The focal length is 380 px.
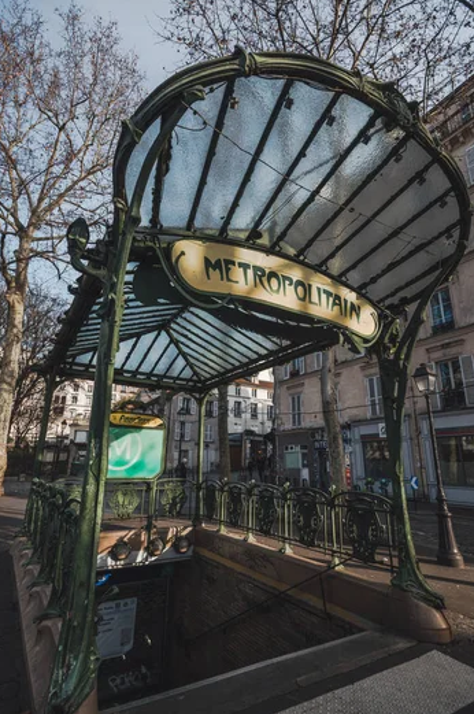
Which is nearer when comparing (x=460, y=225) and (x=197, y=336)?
(x=460, y=225)

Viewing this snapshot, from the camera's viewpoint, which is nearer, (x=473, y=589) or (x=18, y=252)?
(x=473, y=589)

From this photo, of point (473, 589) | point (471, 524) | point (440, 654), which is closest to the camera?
point (440, 654)

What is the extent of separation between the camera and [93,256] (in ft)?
10.4

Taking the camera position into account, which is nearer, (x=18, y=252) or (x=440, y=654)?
(x=440, y=654)

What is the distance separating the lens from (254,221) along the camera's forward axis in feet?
12.7

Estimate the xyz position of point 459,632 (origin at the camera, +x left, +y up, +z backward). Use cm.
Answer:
(-218, -269, -367)

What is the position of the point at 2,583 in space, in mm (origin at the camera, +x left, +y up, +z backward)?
(3678, -3538, -5916)

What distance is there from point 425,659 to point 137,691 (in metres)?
7.49

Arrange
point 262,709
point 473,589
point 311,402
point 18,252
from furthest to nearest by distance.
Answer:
point 311,402 → point 18,252 → point 473,589 → point 262,709

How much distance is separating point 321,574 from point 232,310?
3401 millimetres

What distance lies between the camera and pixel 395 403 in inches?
181

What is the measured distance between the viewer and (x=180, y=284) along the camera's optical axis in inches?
127

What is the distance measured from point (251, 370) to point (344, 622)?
379cm

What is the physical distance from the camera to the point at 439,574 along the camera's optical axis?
5.99 meters

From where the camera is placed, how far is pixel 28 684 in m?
3.22

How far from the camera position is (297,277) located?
394 cm

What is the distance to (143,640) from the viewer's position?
8.04m

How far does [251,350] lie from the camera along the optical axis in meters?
6.06

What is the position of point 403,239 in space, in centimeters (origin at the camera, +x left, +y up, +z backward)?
(-188, 133, -422)

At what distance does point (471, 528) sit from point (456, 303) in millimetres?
11368

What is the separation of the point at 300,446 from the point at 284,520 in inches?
825

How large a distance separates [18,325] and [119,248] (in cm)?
1495
